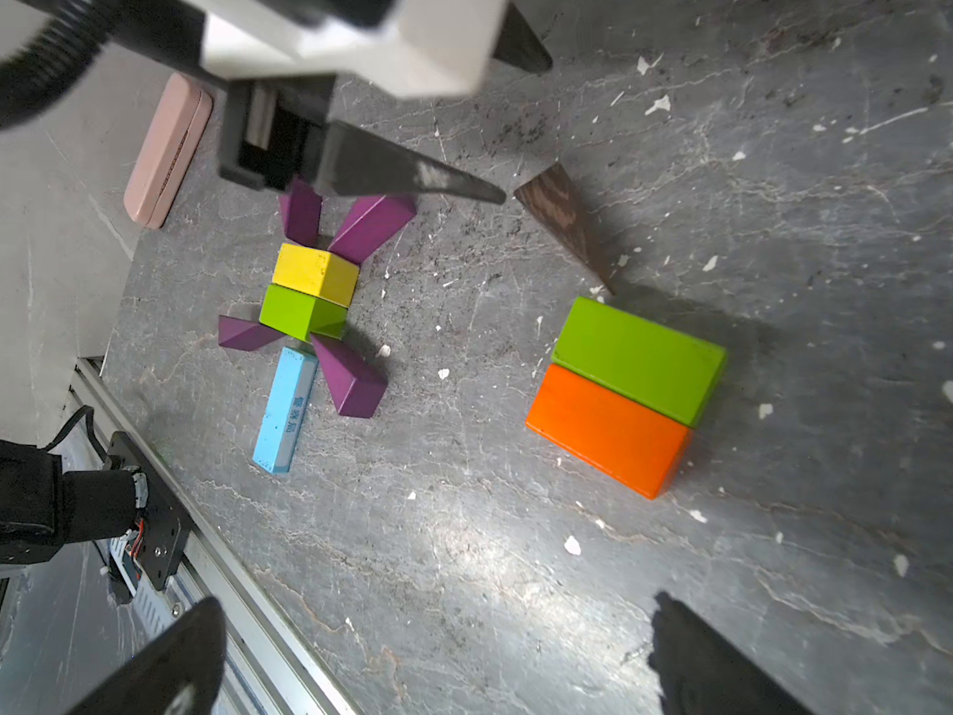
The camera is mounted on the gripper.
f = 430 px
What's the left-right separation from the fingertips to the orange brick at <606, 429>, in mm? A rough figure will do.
right 64 mm

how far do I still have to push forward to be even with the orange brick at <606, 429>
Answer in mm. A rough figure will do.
85 mm

